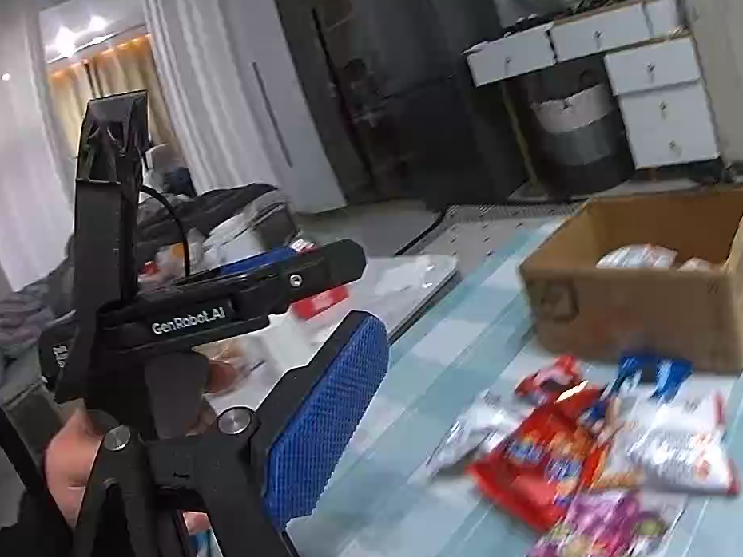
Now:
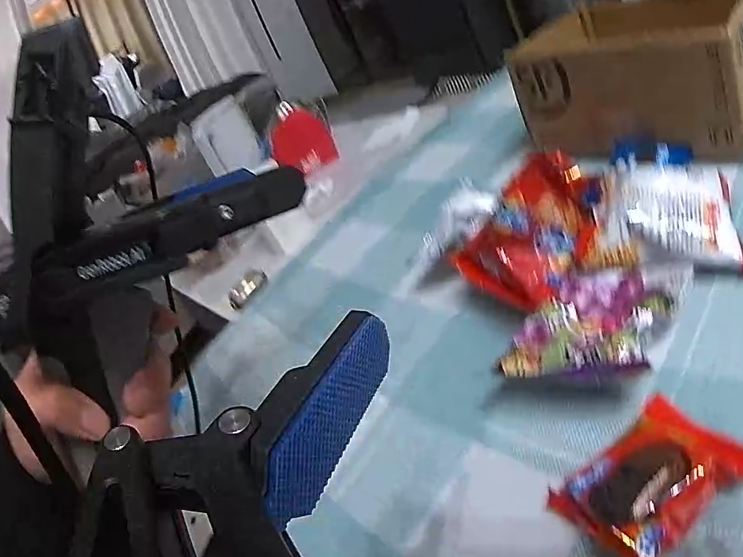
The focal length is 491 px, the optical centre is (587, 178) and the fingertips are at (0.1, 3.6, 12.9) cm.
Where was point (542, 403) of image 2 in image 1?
out of view
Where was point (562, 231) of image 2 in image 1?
[570, 460]
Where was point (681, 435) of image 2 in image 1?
out of view
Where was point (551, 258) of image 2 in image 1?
[560, 483]
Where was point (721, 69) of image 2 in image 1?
[720, 302]
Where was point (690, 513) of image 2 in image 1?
out of view
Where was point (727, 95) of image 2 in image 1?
[725, 322]
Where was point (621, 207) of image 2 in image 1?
[623, 439]
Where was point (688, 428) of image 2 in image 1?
out of view
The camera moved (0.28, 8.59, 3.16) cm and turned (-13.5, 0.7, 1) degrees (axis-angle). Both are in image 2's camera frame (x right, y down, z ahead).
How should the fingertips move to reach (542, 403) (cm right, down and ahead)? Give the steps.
Match in image 1: out of view, so can't triangulate
Estimated depth ≈ 25.6 cm
Right of the camera ≈ -2.5 cm
Down from the camera ≈ 12.7 cm
Offset = (right, down, depth) − fingertips = (-2.5, 12.7, 25.6) − (0.1, 3.6, 12.9) = (-2.6, 9.1, 12.7) cm
Between the fingers? no
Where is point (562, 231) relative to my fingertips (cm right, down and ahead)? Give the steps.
Match in image 1: (570, 460)
Lens distortion: too large to triangulate
Estimated depth ≈ 30.2 cm
Right of the camera = (x − centre x) × depth / focal length = (562 − 587) × 30.2 / 491 = -1.5 cm
Down from the camera = (y − centre y) × depth / focal length = (231 − 178) × 30.2 / 491 = 3.3 cm
Offset = (right, down, depth) − fingertips = (-1.5, 3.3, 30.2) − (0.1, 3.6, 12.9) = (-1.6, -0.3, 17.3) cm
Between the fingers? no
